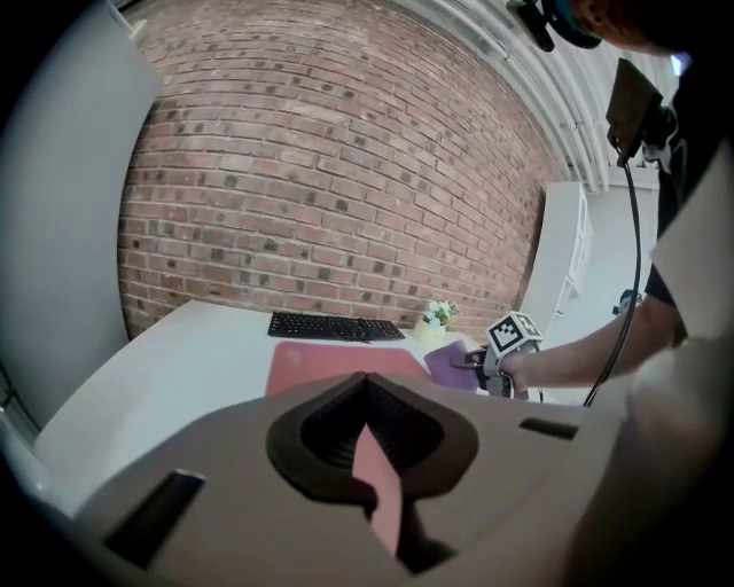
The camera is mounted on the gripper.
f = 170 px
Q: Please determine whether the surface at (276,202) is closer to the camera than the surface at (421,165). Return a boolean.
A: true
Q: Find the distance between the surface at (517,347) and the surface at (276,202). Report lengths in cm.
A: About 69.6 centimeters apart.
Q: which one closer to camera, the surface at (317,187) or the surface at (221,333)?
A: The surface at (221,333), it seems.
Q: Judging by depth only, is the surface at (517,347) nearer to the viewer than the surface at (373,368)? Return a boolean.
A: true
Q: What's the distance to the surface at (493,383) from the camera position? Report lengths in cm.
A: Depth: 27.1 centimeters.
